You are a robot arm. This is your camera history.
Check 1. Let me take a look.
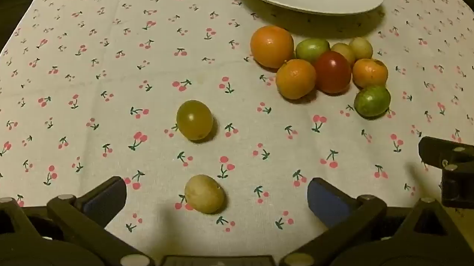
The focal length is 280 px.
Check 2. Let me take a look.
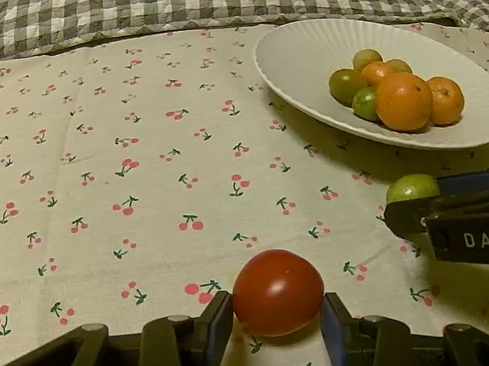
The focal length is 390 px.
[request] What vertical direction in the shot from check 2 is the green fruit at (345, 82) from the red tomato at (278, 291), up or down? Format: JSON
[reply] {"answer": "up"}
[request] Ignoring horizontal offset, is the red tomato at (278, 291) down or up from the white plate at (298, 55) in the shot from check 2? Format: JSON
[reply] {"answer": "down"}
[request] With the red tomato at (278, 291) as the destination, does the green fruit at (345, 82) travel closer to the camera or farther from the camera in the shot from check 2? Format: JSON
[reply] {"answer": "closer"}
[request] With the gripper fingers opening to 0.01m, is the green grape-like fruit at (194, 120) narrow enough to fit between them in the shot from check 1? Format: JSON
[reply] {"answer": false}
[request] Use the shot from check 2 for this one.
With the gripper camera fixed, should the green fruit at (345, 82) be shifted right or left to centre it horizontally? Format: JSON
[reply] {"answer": "left"}
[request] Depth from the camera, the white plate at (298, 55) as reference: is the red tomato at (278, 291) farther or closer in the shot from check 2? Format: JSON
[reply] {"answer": "closer"}
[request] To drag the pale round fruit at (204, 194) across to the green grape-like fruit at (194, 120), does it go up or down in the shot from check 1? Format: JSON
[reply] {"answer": "up"}
